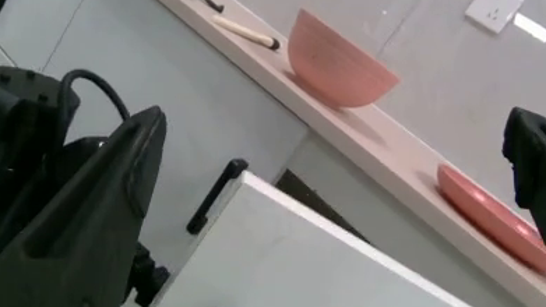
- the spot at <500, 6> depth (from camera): 87.7 cm
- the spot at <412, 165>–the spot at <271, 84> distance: 18.0 cm
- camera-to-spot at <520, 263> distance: 39.1 cm
